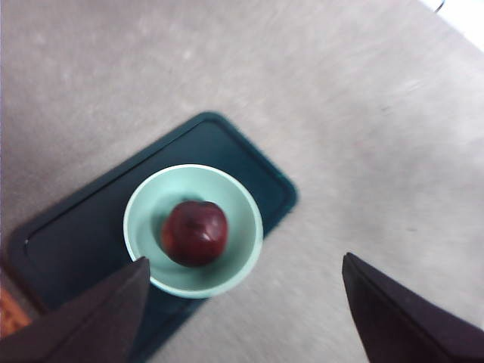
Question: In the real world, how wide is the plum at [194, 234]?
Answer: roughly 6.2 cm

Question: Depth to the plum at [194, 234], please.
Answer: I'd estimate 30.4 cm.

